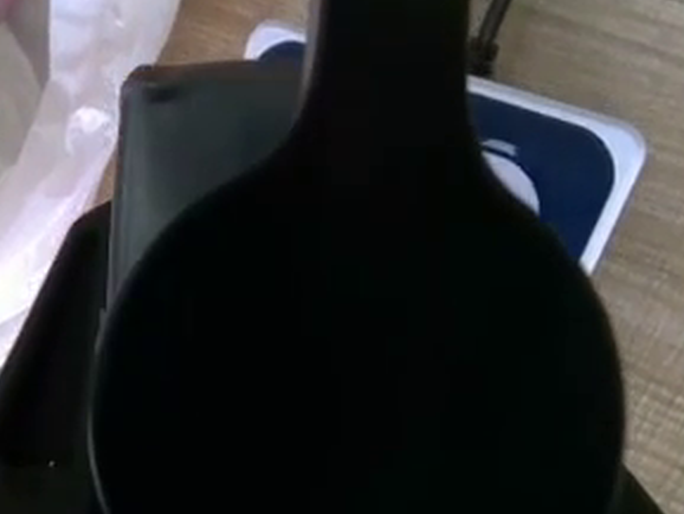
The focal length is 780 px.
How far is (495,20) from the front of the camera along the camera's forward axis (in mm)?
240

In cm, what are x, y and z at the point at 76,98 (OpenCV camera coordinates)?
(-9.1, -5.5, 25.5)

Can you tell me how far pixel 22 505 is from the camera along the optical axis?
0.07m

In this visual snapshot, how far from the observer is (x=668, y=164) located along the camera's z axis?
0.24 meters

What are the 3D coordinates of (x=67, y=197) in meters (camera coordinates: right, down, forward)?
(-0.097, -0.021, 0.263)

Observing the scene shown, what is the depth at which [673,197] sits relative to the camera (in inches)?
9.40

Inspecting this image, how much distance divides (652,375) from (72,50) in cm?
20.6

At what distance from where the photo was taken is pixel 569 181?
7.69 inches

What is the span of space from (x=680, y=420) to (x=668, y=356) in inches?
0.75

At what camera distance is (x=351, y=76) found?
63 mm

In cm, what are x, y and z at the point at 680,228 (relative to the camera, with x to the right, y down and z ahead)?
(9.1, -0.8, 23.9)

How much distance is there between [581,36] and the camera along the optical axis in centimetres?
23.9

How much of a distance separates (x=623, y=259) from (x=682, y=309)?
20mm

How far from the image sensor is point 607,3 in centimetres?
23.5

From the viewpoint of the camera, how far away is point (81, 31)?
0.25 metres
